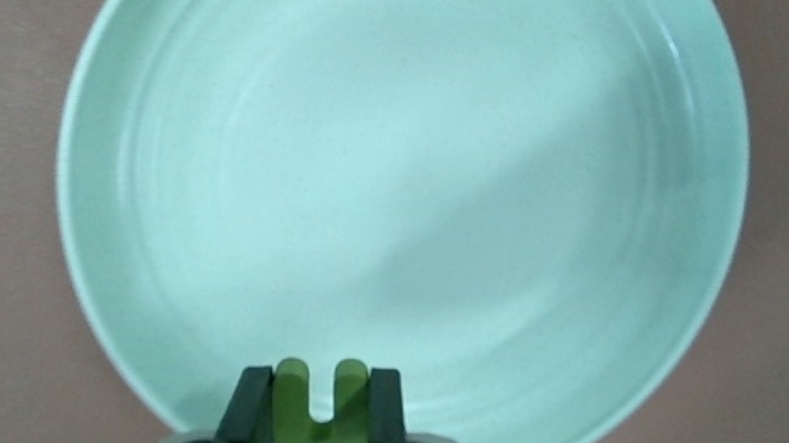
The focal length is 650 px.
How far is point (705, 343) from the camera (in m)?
0.232
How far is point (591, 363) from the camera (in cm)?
21.6
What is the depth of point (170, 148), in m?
0.196
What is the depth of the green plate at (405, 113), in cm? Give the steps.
Physical size ≈ 19.3 cm
Edge pixels: (70, 93), (745, 190)
Size in pixels = √((745 - 70)² + (190 - 93)²) = 682 px
Distance from the camera = focal length · physical size / size in pixels = 650 · 19.3 / 682 = 18.4 cm
